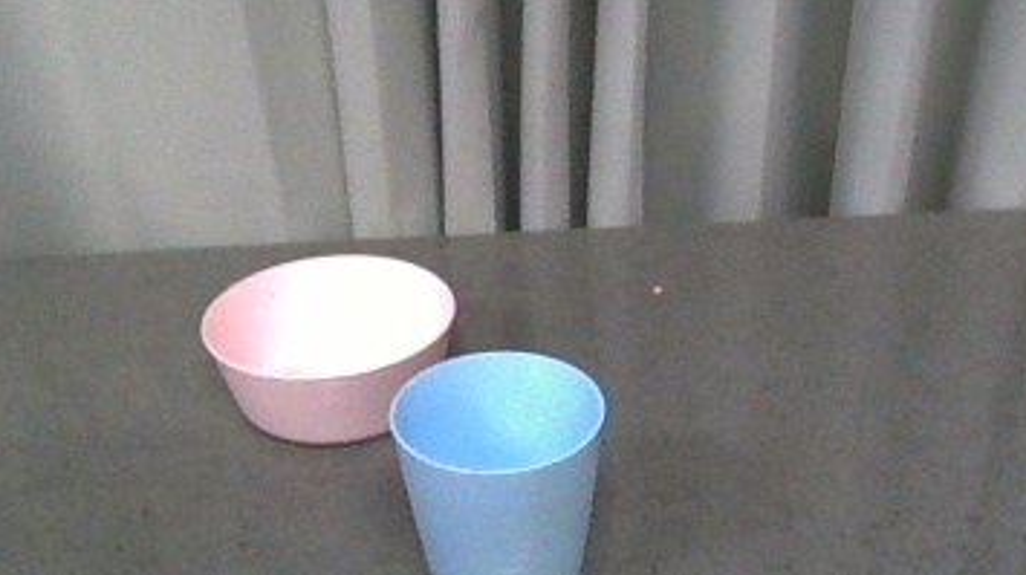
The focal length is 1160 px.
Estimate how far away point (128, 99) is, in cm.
67.3
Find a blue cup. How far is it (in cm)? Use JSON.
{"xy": [498, 431], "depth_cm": 45.0}
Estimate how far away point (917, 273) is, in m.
0.675
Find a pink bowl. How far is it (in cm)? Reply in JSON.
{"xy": [316, 339], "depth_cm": 59.4}
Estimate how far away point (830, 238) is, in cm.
71.5
